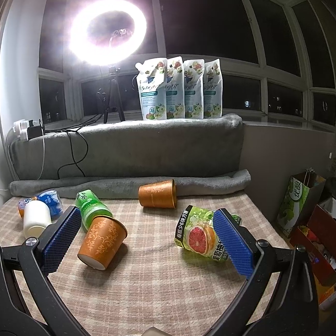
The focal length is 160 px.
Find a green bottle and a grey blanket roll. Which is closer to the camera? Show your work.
Green bottle: at (90, 209), depth: about 29.3 cm
Grey blanket roll: at (119, 185), depth: about 43.0 cm
Compare the depths: 29.3 < 43.0
Closer to the camera: green bottle
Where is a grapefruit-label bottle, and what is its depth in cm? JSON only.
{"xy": [199, 237], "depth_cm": 20.8}
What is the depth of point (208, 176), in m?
0.45
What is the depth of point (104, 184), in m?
0.43
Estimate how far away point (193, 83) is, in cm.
47.5
